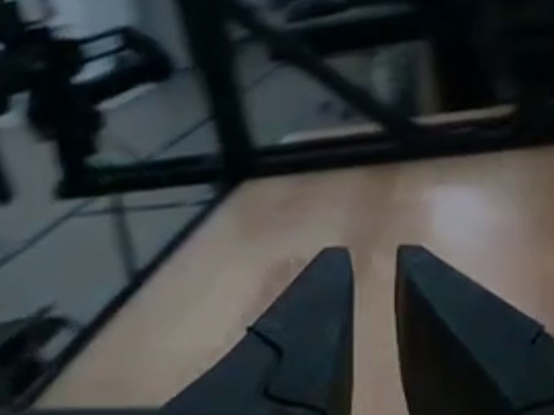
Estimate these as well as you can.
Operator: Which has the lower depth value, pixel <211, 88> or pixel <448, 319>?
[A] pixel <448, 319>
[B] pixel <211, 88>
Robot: A
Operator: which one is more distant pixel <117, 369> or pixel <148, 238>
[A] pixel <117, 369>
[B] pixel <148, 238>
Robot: B
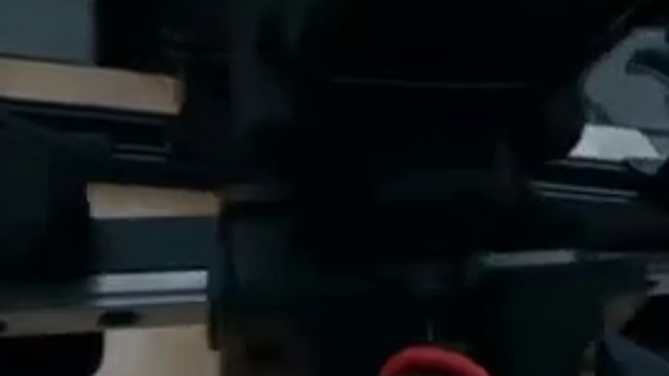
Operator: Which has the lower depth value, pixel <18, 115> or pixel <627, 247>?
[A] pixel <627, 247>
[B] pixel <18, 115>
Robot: A
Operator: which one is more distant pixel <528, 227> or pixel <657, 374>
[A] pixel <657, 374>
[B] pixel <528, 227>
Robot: B
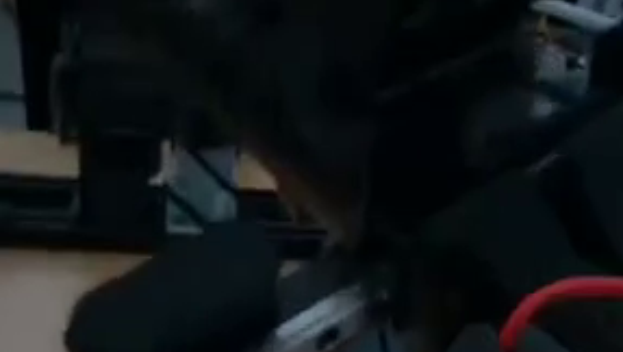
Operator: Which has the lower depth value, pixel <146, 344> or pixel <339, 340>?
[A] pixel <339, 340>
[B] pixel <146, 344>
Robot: B
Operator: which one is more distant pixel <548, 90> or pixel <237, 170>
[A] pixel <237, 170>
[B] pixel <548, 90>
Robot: A
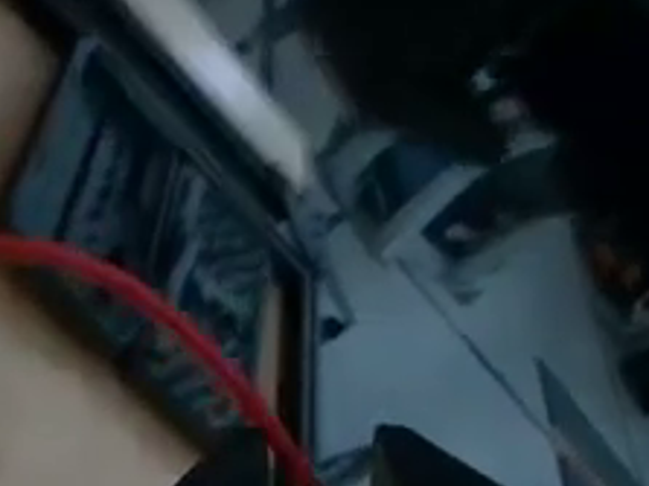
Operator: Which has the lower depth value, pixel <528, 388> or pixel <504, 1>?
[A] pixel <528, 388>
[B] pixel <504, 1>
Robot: B
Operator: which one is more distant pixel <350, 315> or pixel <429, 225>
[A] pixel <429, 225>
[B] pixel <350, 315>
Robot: B
